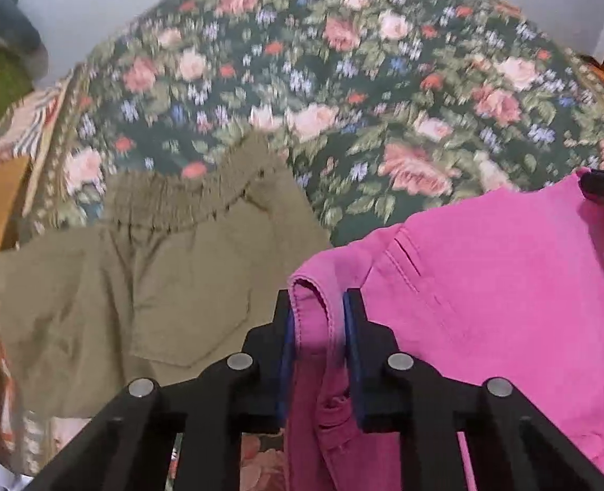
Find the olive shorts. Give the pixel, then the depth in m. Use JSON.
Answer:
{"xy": [149, 280], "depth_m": 0.242}

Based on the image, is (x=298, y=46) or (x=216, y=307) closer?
(x=216, y=307)

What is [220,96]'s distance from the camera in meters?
0.335

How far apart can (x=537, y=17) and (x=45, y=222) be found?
2.016m

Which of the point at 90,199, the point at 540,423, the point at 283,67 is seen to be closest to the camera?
the point at 540,423

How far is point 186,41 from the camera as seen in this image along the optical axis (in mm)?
342

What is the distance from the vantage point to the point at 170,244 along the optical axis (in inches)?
9.92

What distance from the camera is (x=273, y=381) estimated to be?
3.04 inches

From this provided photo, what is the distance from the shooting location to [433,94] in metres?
0.259

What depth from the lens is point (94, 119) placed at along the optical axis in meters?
0.312

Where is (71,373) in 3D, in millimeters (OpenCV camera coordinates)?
(-182, 104, 193)

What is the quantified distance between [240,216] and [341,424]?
0.168m

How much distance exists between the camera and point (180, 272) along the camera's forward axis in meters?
0.237

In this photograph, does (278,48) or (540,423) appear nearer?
(540,423)

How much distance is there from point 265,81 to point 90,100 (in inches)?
9.37

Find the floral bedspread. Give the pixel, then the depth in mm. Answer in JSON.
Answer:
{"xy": [345, 89], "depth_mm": 330}

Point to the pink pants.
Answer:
(519, 301)

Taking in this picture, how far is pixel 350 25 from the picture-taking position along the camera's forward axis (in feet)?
1.142

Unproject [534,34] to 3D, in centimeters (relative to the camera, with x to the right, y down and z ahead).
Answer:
(31.0, -27.7, 28.0)

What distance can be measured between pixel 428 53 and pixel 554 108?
6.44 inches
